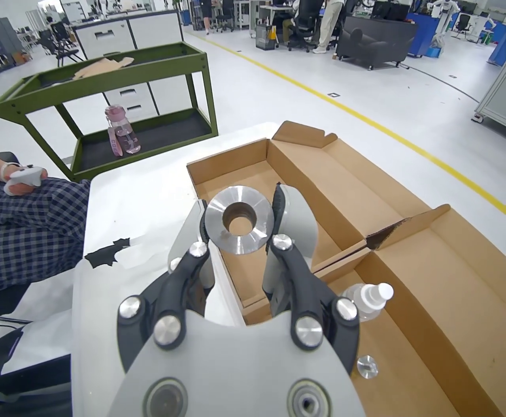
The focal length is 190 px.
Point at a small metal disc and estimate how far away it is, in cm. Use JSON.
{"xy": [368, 367], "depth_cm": 20.1}
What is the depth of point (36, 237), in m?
0.481
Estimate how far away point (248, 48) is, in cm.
403.5
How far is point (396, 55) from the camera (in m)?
3.033
